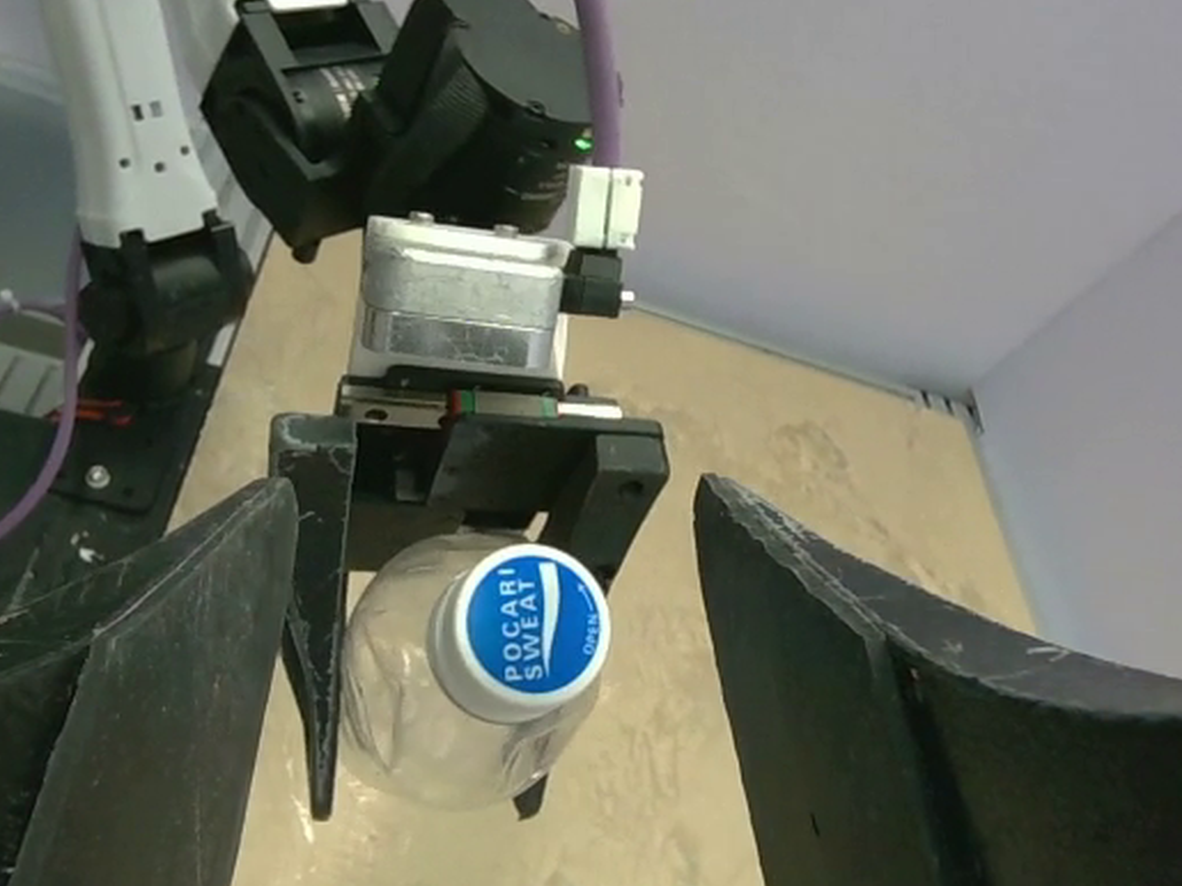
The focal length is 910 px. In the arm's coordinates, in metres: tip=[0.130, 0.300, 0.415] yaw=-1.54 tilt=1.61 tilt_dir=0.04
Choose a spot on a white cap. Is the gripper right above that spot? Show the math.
White cap: pixel (522, 627)
Where the gripper would land: (449, 569)
Gap right in the picture ≈ 0.013 m
Gap up in the picture ≈ -0.011 m
Picture right, in the arm's axes = (cos(yaw), sin(yaw)) = (cos(-1.54), sin(-1.54)) = (0.031, -1.000)
Picture up, in the arm's axes = (-sin(yaw), cos(yaw)) = (1.000, 0.031)
Move = gap right · picture right + gap up · picture up = 0.013 · (0.031, -1.000) + (-0.011) · (1.000, 0.031) = (-0.011, -0.013) m
Goal = tip + move = (0.130, 0.300) + (-0.011, -0.013) = (0.119, 0.287) m
Distance to move = √((-0.011)² + (-0.013)²) = 0.017 m
Lined up (within 0.02 m)? 0.017 < 0.02, so yes
